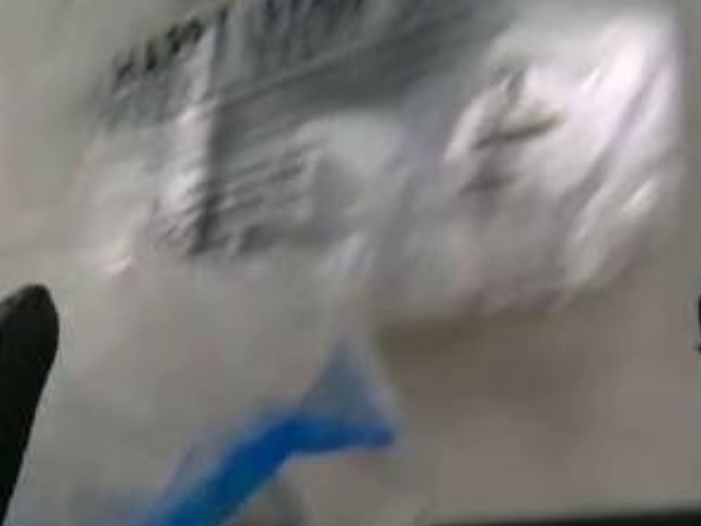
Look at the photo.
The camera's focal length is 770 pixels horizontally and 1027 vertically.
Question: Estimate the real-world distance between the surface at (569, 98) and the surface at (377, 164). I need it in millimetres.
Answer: 94 mm

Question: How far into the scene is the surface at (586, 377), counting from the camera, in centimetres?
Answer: 44.7 cm

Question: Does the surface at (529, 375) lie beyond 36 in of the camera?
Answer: no

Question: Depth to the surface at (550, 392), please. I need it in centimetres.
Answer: 45.8 cm

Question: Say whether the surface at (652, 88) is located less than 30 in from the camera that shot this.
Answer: yes

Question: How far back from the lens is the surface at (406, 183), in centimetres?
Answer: 38.3 cm

